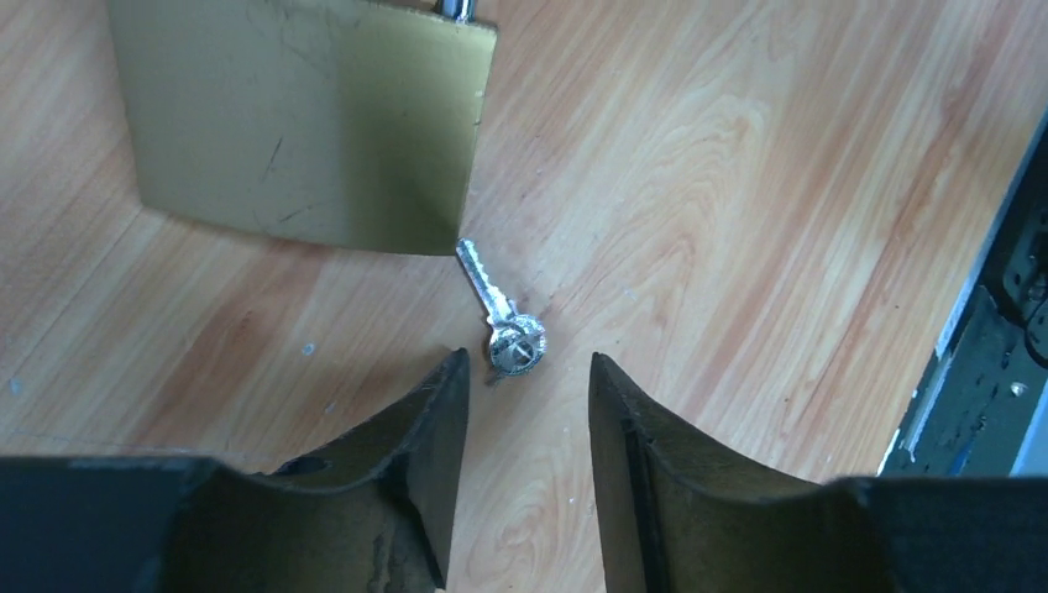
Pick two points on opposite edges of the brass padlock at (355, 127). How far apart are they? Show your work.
Physical size ≈ 7.4 cm
Endpoints: (130, 127), (477, 127)
Size in pixels = 477 - 130 = 347 px
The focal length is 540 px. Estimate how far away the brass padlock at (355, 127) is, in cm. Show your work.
Distance from the camera = focal length · physical size / size in pixels = 540 · 7.4 / 347 = 11.5 cm
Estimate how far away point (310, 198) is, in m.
0.12
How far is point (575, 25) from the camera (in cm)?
16.1
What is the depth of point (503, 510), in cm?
16.5
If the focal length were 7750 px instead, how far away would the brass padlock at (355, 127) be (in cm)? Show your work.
Distance from the camera = focal length · physical size / size in pixels = 7750 · 7.4 / 347 = 165.3 cm
